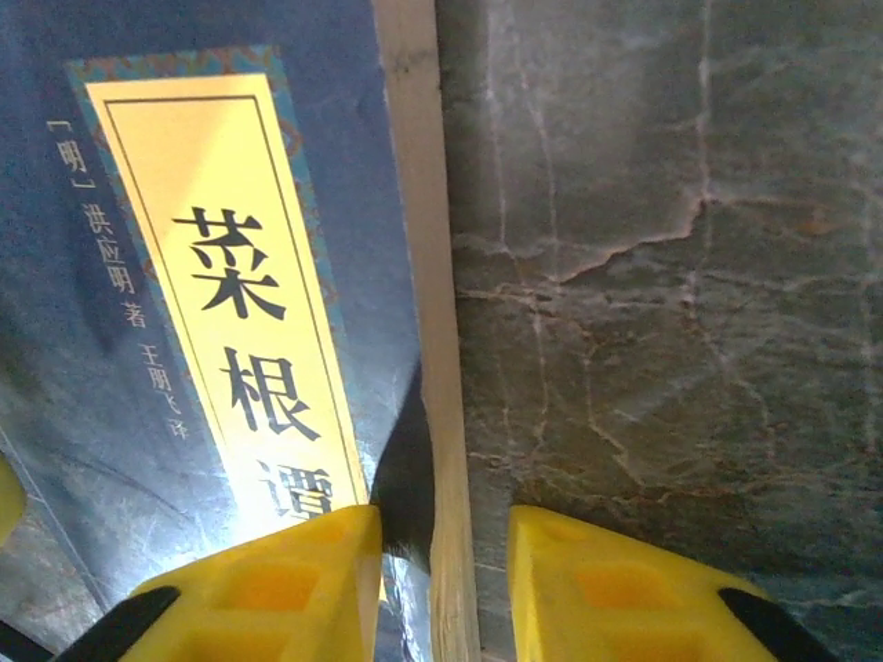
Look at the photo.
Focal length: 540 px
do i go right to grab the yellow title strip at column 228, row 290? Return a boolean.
false

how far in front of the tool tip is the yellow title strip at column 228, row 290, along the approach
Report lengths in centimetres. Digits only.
0.5

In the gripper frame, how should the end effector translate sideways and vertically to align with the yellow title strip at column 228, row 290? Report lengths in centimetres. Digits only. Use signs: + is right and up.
(-3.3, 4.3)

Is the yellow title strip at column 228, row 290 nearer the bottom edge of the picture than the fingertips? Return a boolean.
false

